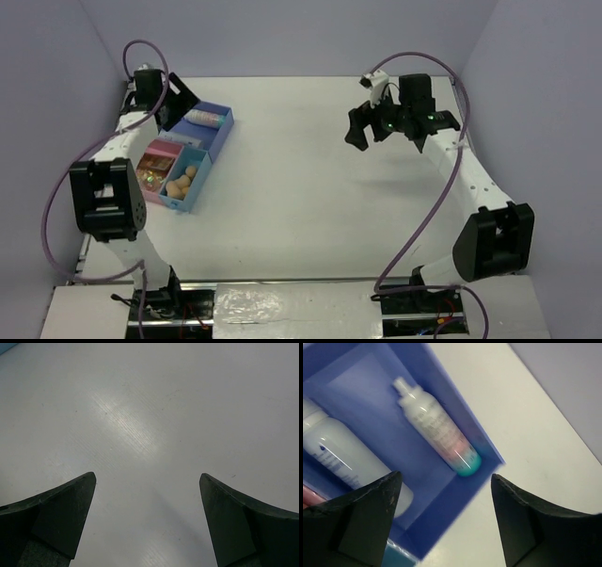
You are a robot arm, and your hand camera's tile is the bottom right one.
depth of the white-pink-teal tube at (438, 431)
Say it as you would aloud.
twenty-five centimetres
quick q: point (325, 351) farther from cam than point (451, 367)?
no
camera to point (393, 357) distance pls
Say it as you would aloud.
twenty-four centimetres
